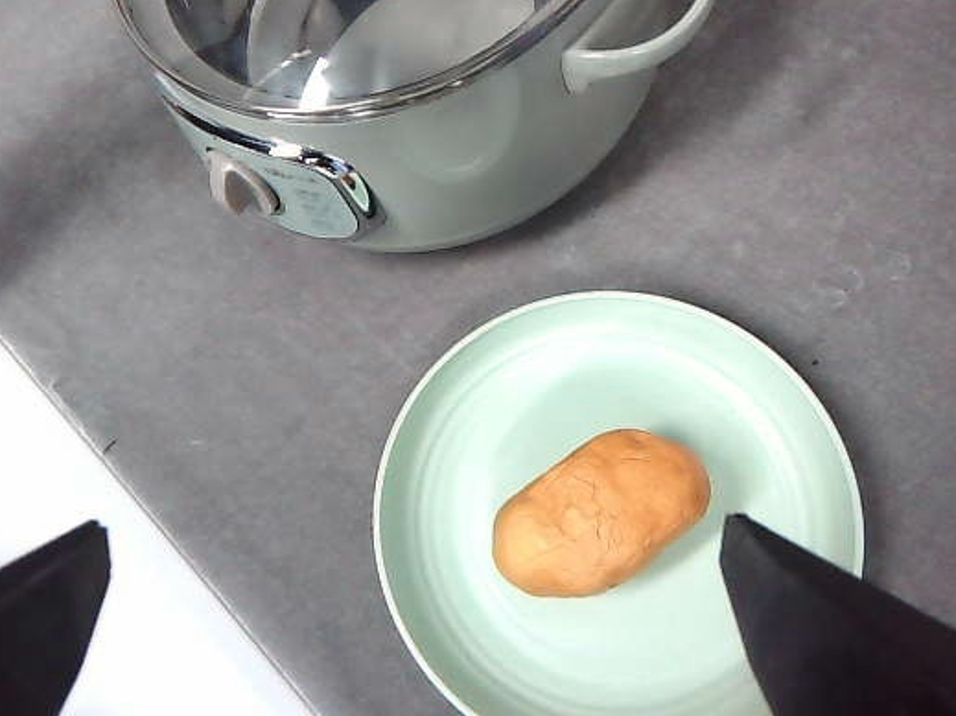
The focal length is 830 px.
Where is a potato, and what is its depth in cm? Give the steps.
Location: (603, 510)
Opposite edges: (509, 583), (689, 448)
Span in pixels = √((689 − 509)² + (583 − 448)²) = 225 px
Physical span ≈ 9.1 cm
Distance from the camera = focal length × physical span ÷ span in pixels = 830 × 9.1 ÷ 225 = 33.6 cm
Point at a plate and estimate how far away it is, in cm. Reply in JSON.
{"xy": [492, 643], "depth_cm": 36.5}
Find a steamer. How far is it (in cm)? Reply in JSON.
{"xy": [455, 146], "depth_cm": 34.2}
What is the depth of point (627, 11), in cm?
33.2
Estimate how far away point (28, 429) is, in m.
0.469
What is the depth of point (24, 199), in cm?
52.9
